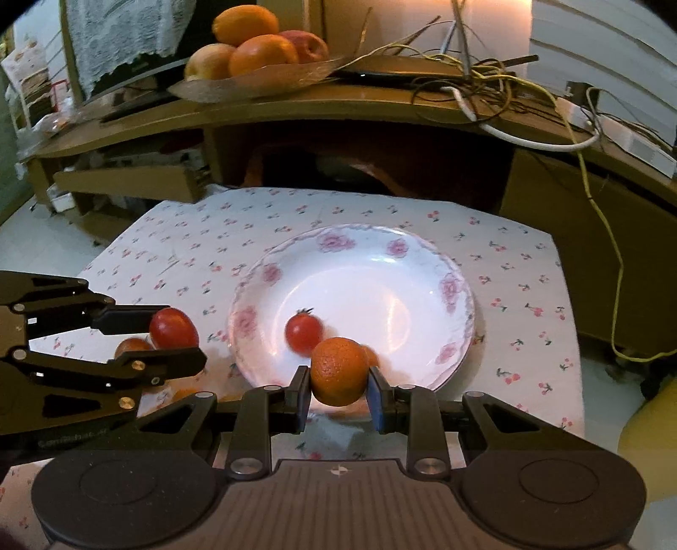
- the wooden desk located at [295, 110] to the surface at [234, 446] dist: 0.348 meters
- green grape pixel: Green grape not visible
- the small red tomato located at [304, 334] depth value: 0.214 meters
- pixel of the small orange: [338, 370]
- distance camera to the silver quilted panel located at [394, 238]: Not visible
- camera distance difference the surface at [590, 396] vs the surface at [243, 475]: 0.389 meters
